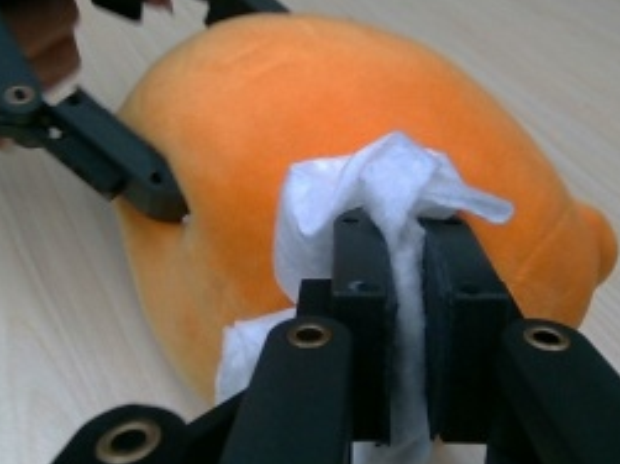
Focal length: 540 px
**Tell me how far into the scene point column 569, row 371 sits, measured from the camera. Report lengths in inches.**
2.4 in, roughly.

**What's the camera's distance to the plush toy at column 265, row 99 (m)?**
About 0.112 m.

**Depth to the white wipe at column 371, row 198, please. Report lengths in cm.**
About 9.2 cm from the camera.

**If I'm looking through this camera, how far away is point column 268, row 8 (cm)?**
About 16.6 cm.

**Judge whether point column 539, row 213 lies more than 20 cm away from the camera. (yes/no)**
no

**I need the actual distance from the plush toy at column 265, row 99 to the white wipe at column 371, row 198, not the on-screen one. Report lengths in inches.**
Just about 1.4 in.

